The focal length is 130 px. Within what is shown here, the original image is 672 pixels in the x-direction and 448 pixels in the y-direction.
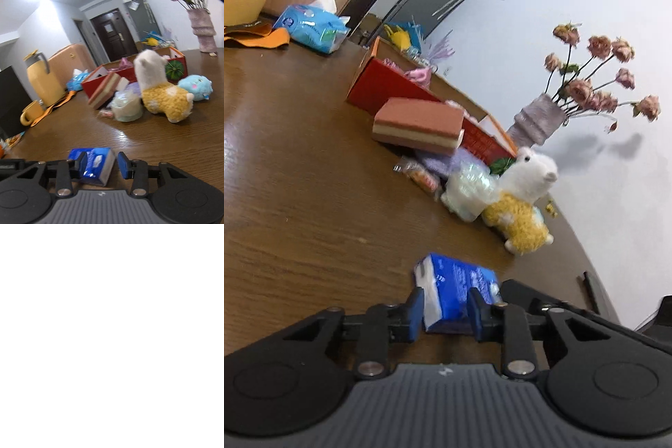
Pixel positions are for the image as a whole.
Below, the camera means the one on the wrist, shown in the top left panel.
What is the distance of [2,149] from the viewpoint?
0.384 metres

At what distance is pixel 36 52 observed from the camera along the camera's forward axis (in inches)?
20.97

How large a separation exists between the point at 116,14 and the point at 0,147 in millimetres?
5019

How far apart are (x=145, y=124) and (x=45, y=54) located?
134.53 inches

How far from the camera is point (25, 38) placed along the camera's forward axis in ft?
8.197

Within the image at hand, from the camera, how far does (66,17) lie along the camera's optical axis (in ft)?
8.381

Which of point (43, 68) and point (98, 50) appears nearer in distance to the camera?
point (43, 68)

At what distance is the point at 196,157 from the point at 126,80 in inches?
9.70

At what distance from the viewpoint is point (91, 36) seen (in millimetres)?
3881

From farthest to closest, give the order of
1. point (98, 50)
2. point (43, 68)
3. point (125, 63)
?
1. point (98, 50)
2. point (43, 68)
3. point (125, 63)

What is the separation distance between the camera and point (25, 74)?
3150 millimetres

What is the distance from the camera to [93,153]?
0.155m

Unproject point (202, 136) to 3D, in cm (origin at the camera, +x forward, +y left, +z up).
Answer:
(15.9, -14.0, -3.3)

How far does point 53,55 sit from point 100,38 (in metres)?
4.394

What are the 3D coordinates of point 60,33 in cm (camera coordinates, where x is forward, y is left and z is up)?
(242.3, 114.8, 187.5)

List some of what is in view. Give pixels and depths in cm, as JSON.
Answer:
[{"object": "red cardboard box", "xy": [91, 86], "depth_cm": 40.3}, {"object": "yellow jug", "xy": [41, 77], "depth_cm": 56.8}, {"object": "blue round plush", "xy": [196, 87], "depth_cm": 21.3}, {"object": "yellow mug", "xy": [30, 112], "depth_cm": 52.4}]

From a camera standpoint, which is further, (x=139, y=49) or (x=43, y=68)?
(x=139, y=49)

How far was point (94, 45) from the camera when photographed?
387.5 cm
